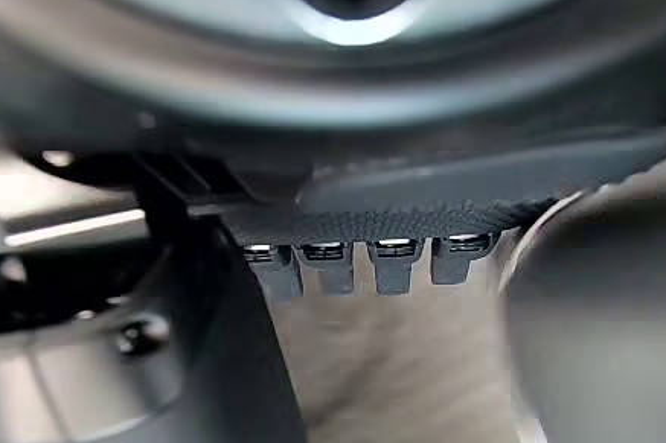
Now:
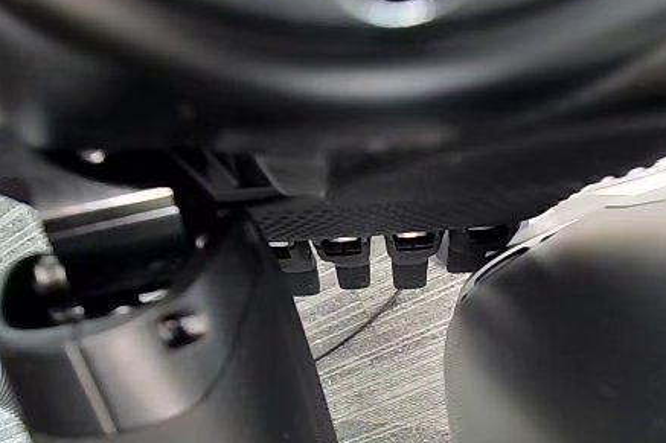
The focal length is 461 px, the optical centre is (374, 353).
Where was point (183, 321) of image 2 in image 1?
moved
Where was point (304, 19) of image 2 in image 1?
moved
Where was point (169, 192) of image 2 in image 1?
moved
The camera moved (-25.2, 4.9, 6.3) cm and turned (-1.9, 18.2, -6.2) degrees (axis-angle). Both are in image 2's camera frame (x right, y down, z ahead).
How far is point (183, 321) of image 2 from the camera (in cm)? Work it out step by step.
Match in image 1: it moved, so can't triangulate
Depth ≈ 5.1 cm
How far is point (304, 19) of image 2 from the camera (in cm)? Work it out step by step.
Match in image 1: it moved, so can't triangulate
Depth ≈ 4.1 cm
